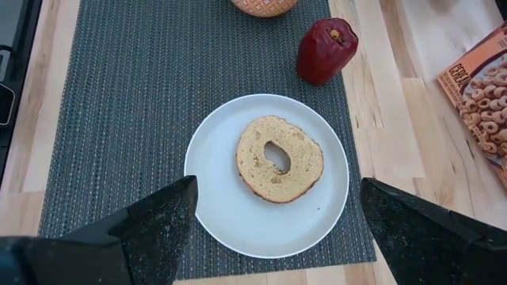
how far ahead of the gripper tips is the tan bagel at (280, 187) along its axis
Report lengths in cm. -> Looks like 15.7 cm.
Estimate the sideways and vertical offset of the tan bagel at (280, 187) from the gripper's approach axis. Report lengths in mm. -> Go 17 mm right and 90 mm down.
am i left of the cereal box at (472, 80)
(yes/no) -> Yes.
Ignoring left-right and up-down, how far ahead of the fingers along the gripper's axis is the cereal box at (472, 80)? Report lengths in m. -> Estimated 0.258 m.
